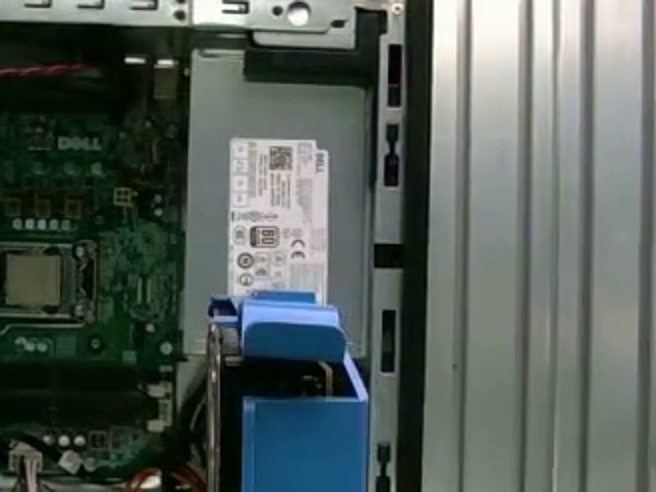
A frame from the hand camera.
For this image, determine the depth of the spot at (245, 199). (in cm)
Depth: 34.0 cm.
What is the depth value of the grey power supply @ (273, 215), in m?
Looks like 0.342 m.
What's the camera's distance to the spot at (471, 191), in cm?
51.9 cm from the camera.
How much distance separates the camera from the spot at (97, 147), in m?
Maybe 0.466 m.
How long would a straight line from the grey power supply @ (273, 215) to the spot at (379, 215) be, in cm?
Best guess: 4.5 cm.
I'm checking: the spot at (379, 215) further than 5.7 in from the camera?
yes
